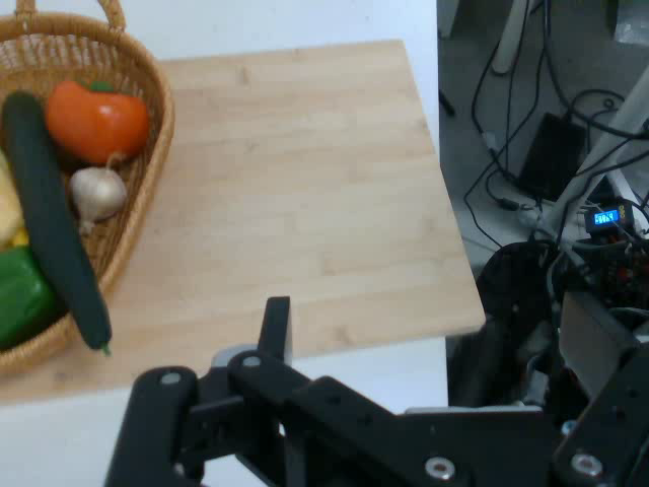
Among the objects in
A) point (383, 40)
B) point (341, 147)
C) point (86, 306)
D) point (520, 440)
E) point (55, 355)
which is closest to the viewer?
point (520, 440)

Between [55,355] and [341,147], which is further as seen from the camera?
[341,147]

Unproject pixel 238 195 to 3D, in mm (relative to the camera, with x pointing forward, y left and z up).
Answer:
(609, 86, 47)

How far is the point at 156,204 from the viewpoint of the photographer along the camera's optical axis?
0.599 metres

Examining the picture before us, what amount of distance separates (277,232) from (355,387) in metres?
0.165

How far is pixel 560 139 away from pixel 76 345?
1201 millimetres

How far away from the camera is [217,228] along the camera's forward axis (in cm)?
59.0

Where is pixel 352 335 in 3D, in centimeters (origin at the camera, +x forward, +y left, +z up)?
(54.7, -2.4, -8.3)

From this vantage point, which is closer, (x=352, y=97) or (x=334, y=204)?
(x=334, y=204)

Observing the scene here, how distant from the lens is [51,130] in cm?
55.8

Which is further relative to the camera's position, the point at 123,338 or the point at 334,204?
the point at 334,204

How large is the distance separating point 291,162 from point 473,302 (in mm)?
229

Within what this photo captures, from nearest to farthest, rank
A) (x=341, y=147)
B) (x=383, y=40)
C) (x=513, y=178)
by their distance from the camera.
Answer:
(x=341, y=147) < (x=383, y=40) < (x=513, y=178)

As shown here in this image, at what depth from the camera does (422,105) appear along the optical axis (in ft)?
2.226

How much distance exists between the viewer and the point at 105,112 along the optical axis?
54.4 cm

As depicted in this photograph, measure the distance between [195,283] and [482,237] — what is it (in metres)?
0.936

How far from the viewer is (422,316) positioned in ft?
1.837

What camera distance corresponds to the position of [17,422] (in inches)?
19.62

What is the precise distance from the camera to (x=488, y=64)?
5.264 ft

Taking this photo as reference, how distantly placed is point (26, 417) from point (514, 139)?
127.6cm

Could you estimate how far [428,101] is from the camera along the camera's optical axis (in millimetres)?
697

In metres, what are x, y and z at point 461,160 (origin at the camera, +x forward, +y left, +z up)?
(1.474, -0.328, 0.197)

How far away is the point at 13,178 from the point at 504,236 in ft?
3.500
